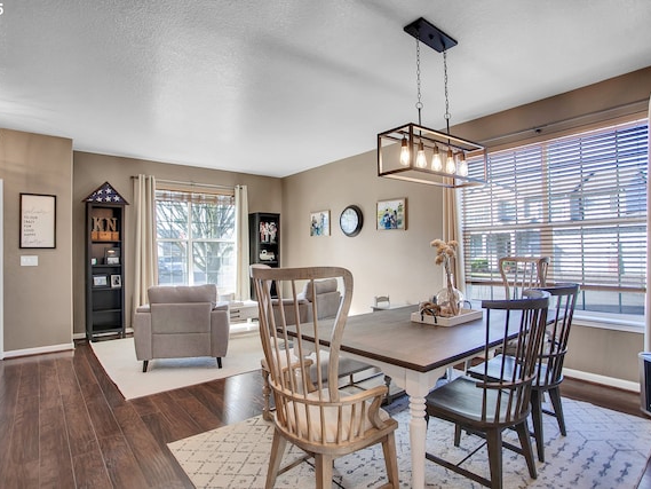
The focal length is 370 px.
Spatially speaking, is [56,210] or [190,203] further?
[190,203]

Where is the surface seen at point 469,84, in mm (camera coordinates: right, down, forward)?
(1285, -1430, 3302)

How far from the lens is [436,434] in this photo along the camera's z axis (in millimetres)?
2468

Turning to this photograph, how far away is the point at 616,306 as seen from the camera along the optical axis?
11.2ft

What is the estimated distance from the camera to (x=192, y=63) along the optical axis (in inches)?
112

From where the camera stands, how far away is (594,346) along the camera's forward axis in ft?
11.1

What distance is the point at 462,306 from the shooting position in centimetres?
266

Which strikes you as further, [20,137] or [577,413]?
[20,137]

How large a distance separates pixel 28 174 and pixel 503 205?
18.4 ft

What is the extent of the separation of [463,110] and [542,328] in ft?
9.53

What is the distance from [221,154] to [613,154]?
4739 mm

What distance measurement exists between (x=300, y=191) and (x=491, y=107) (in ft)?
12.3

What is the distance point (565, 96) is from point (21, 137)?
19.7ft

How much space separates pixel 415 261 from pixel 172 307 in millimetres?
3019

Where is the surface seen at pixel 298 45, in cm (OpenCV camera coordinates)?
(-20, -142, 260)

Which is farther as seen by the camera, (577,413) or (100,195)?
(100,195)

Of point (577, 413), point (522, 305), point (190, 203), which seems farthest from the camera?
point (190, 203)

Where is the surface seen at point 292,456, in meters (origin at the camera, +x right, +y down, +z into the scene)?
(-0.20, 1.28, 2.22)

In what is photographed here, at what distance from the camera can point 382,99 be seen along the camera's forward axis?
3.60 metres

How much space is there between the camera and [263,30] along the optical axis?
243cm

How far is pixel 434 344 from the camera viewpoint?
1.87m

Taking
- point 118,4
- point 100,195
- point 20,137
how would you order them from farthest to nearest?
point 100,195 → point 20,137 → point 118,4

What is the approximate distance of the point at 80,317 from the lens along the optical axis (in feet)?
17.0
